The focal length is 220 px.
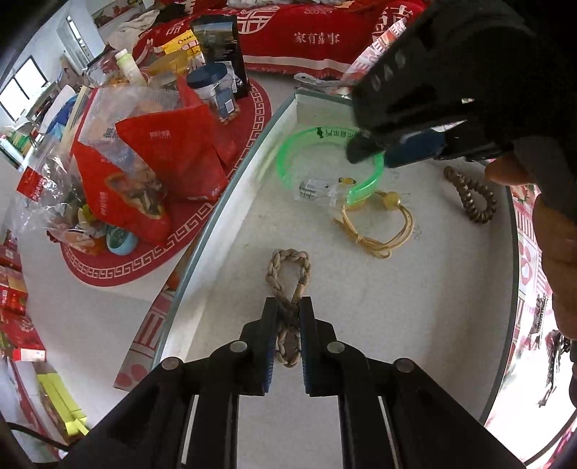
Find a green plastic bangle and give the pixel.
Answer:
(285, 157)

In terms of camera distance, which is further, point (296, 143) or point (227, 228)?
point (296, 143)

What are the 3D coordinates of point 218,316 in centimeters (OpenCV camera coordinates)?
(-4.6, 4.5, 13.2)

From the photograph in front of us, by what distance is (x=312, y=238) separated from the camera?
14.4cm

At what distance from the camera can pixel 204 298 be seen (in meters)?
0.131

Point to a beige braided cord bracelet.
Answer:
[288,263]

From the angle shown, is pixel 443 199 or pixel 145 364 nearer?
pixel 145 364

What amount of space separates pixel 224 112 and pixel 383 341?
51.9cm

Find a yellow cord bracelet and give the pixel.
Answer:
[379, 231]

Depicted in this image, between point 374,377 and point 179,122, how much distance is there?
0.316 metres

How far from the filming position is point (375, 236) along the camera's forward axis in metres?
0.141

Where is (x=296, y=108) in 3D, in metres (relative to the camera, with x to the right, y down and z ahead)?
(0.005, -0.118, 0.165)

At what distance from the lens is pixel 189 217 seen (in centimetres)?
38.7

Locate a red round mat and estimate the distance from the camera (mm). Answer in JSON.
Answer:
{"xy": [144, 245], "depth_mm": 374}

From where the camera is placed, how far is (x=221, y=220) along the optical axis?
12.5 cm

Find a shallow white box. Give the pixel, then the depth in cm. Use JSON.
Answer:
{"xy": [360, 324], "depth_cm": 12.5}

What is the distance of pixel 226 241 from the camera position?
13.8 cm

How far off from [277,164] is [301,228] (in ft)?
0.163

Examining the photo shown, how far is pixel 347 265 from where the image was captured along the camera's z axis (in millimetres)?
137

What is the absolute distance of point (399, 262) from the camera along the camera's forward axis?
13.6 centimetres

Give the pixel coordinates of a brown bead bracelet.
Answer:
(472,201)

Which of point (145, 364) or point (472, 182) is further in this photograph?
point (472, 182)

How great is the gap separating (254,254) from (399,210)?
0.349 ft
